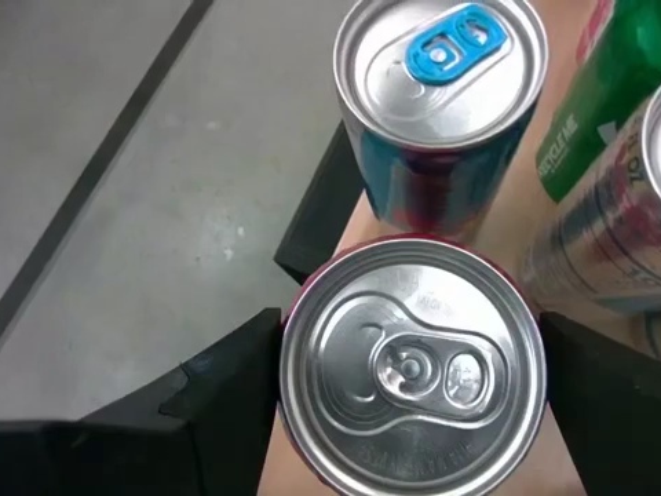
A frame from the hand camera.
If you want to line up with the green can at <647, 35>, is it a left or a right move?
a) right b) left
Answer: a
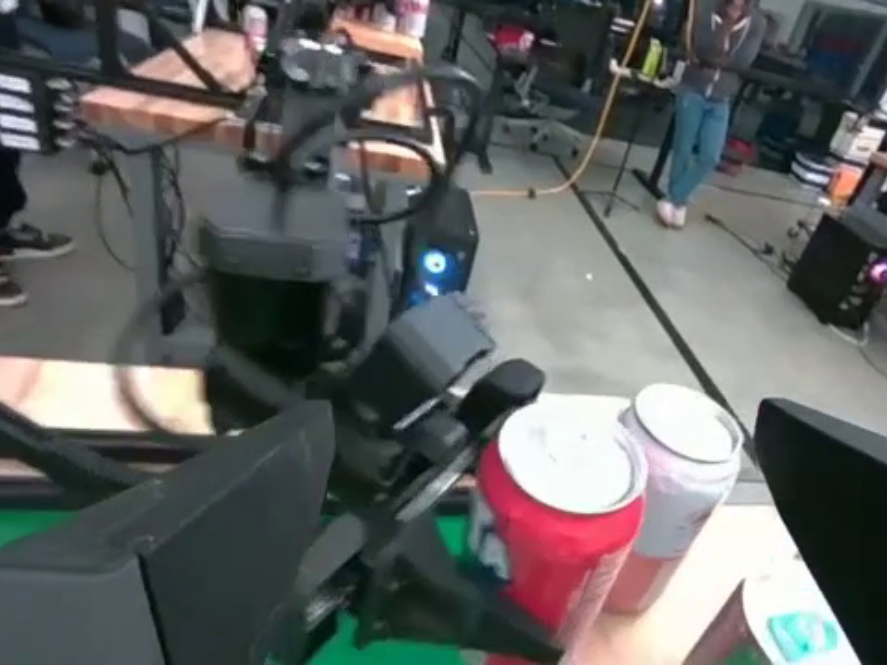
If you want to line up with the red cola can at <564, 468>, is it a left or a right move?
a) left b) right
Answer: b
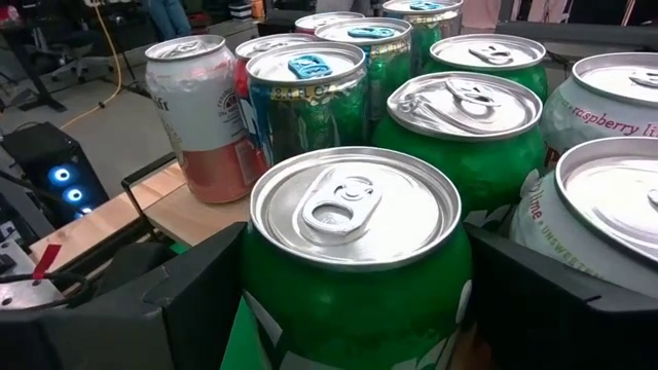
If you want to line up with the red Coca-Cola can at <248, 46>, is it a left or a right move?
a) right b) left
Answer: b
